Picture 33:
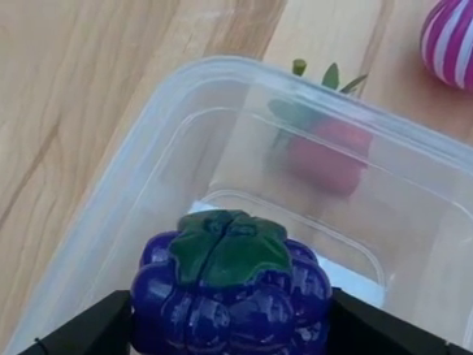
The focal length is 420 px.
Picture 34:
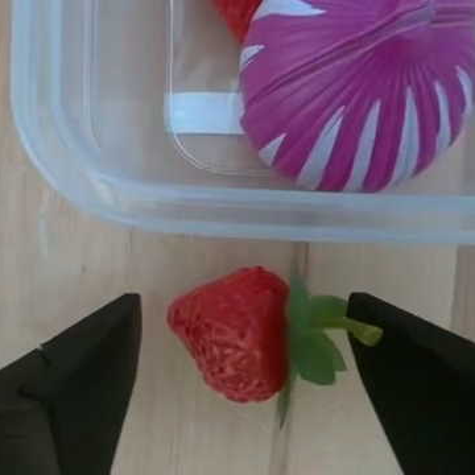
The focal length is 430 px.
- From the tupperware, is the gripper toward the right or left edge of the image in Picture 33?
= left
